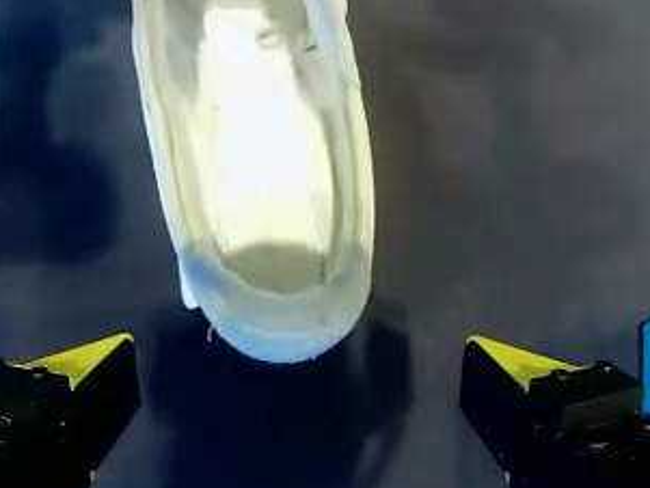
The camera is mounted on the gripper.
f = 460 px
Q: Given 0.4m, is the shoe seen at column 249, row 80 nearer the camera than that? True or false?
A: true
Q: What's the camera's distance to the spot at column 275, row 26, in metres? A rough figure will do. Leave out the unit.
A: 0.21
